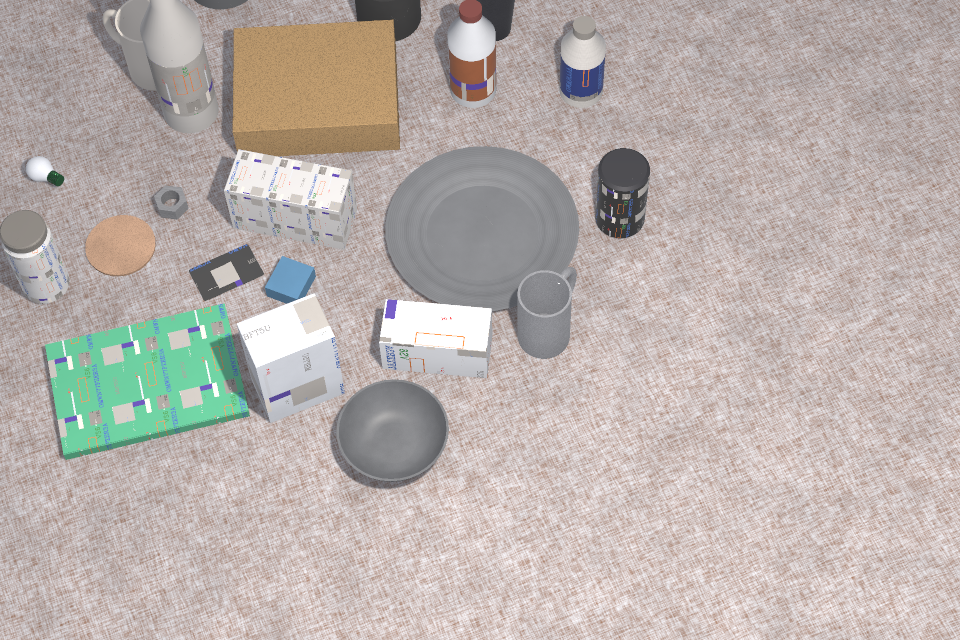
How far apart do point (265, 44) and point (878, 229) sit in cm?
86.2

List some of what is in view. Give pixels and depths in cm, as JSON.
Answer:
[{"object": "box", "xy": [292, 357], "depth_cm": 225.2}, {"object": "block", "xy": [290, 280], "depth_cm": 244.0}]

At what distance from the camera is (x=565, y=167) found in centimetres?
254.6

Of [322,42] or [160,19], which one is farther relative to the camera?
[322,42]

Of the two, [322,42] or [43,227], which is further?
[322,42]

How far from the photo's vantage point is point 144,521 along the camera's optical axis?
2.306 meters

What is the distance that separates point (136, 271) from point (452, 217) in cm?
42.2

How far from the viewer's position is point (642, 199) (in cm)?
242.2

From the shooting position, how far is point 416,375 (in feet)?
7.864

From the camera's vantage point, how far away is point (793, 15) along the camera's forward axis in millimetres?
2663

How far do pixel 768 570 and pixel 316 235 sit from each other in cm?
72.6

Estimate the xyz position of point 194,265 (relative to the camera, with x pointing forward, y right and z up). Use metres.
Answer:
(2.481, -0.375, 0.072)

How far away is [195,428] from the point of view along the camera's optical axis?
2364 millimetres

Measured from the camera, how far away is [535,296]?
7.841ft

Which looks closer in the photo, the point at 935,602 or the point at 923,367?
the point at 935,602

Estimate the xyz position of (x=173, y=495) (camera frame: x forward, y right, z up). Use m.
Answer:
(2.322, -0.377, -0.216)

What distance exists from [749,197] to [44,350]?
3.102 ft

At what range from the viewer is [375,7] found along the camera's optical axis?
8.489ft
